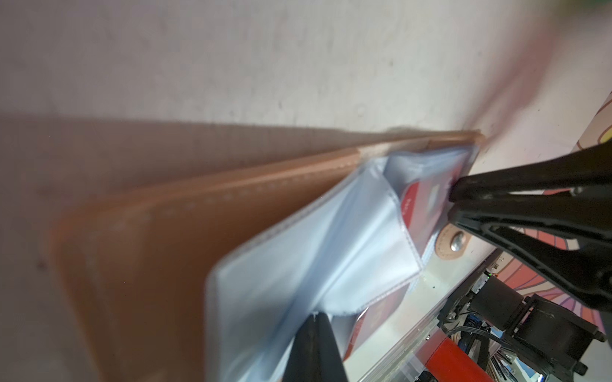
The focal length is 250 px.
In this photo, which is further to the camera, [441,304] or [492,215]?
[441,304]

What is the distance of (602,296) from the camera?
107 millimetres

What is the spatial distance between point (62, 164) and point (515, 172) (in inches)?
5.49

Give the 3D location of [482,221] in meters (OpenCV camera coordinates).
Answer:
(0.078, 0.012, 0.108)

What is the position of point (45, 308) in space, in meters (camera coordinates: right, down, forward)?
(-0.044, 0.019, 0.043)

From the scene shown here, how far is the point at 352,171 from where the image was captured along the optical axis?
0.068 metres

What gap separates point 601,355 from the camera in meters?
0.282

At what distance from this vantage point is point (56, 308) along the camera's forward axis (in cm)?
4.5

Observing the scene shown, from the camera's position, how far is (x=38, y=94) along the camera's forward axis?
30 millimetres

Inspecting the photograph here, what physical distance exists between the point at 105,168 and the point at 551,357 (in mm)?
478

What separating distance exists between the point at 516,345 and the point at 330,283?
42.3cm

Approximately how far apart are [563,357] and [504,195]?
1.172ft

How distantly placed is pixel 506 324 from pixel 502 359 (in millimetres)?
676

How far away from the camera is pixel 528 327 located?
0.335 m

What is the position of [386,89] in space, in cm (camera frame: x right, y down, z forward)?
(2.0, -2.4, 6.3)

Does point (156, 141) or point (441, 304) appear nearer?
point (156, 141)

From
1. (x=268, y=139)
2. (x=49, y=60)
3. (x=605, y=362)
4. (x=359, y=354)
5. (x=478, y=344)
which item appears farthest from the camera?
(x=478, y=344)

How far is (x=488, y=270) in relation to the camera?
415mm

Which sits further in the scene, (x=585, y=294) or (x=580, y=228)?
(x=585, y=294)

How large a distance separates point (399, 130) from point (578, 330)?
0.428 m

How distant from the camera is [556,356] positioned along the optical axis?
11.99 inches

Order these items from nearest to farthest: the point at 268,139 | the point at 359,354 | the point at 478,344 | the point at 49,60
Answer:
the point at 49,60 → the point at 268,139 → the point at 359,354 → the point at 478,344

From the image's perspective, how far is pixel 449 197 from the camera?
117 mm
